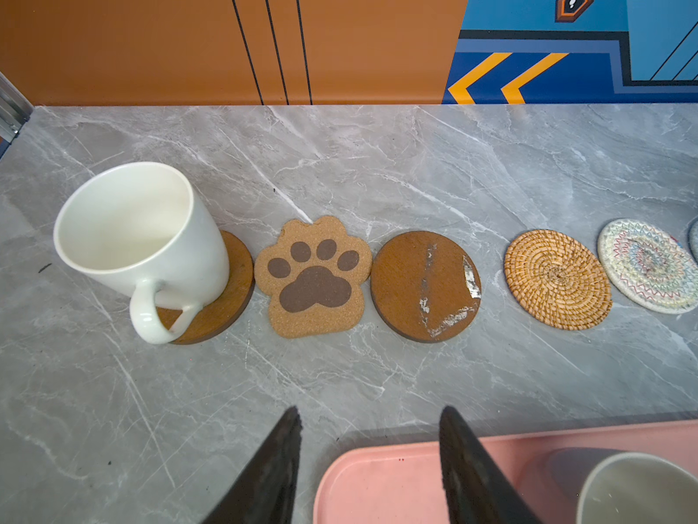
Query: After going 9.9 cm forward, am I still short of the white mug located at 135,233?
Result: yes
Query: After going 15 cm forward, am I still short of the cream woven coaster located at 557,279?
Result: yes
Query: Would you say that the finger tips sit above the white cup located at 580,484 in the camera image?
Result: Yes.
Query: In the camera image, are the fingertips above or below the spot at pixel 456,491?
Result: The fingertips appear above the spot at pixel 456,491 in the camera image.
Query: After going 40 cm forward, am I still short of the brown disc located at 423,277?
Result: no
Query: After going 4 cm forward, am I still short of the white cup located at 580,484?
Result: no
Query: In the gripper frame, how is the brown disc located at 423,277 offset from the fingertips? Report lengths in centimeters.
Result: The hand-frame displacement from the fingertips to the brown disc located at 423,277 is 5.5 cm to the right, 6.0 cm down and 18.9 cm forward.
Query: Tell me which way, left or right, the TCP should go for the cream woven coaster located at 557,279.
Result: That's right.
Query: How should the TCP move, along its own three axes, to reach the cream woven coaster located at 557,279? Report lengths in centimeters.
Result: The gripper should go 19.7 cm to the right, 6.8 cm down and 19.9 cm forward.
